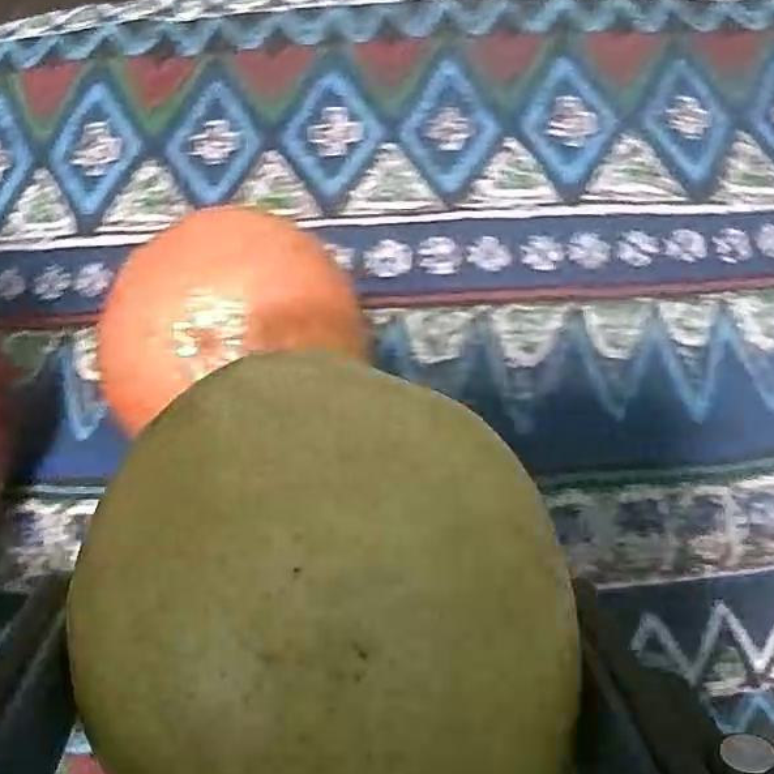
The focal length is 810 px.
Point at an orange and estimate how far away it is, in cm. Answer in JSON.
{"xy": [234, 282], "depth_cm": 16.8}
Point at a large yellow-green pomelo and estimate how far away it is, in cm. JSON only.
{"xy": [321, 612], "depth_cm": 8.5}
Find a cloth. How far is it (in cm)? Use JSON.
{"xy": [764, 247], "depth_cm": 20.1}
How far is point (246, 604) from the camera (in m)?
0.087
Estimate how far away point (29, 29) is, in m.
0.238
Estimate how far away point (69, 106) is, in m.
0.233
